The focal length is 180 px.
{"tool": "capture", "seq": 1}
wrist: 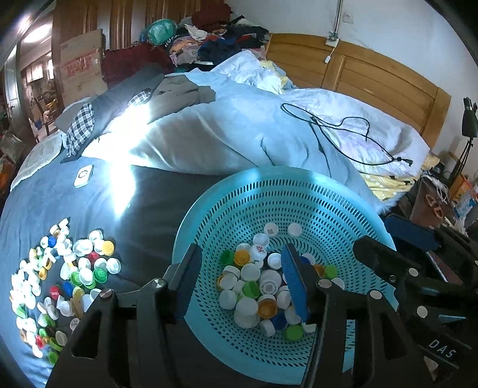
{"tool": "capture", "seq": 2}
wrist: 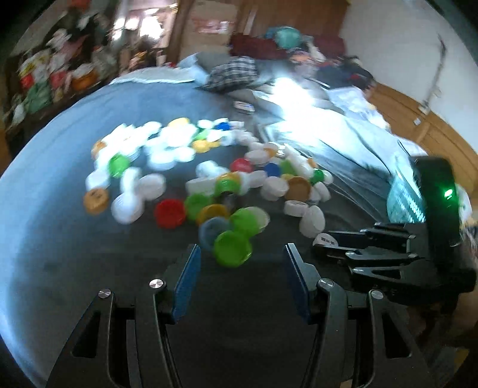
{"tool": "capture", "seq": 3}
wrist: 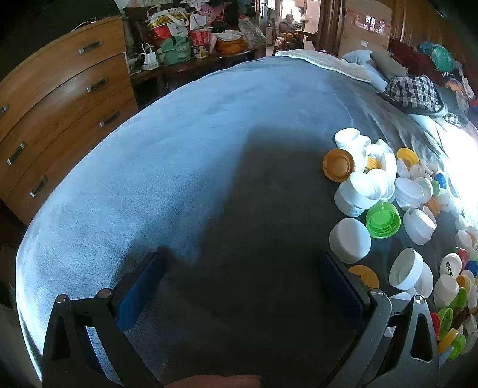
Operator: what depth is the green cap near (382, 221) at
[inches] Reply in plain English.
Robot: From the viewpoint of this photo, the green cap near (382, 221) is 4.2in away.
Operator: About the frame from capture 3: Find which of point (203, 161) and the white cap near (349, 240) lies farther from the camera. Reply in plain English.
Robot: Out of point (203, 161) and the white cap near (349, 240), the one further from the camera is point (203, 161).
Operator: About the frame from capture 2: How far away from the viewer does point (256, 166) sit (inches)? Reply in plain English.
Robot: Point (256, 166) sits 11.4in from the camera.
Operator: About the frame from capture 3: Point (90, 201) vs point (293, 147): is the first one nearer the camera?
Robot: yes
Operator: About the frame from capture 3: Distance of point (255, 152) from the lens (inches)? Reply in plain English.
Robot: The distance from the camera to point (255, 152) is 6.5in.
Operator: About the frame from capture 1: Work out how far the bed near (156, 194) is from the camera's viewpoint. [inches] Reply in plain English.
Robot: The camera depth at the bed near (156, 194) is 17.1in.
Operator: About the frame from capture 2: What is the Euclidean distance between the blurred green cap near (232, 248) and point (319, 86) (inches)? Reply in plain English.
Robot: Straight-line distance, the blurred green cap near (232, 248) to point (319, 86): 44.4in.
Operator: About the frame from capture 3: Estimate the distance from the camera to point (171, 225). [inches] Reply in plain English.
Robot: Point (171, 225) appears at a camera distance of 4.7in.
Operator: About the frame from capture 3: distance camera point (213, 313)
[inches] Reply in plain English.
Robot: The camera depth at point (213, 313) is 3.4in.
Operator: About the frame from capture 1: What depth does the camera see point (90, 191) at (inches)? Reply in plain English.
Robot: By my estimate, point (90, 191) is 16.2in from the camera.
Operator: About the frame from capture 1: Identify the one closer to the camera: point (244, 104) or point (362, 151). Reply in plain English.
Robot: Between point (362, 151) and point (244, 104), the nearer to the camera turns out to be point (362, 151).
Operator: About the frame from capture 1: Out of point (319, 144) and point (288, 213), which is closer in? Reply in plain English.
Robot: Of point (319, 144) and point (288, 213), nearest the camera position is point (288, 213).
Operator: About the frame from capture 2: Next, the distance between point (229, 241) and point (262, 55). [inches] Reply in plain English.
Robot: Measured in 3D, the distance from point (229, 241) to point (262, 55) is 66.8in.
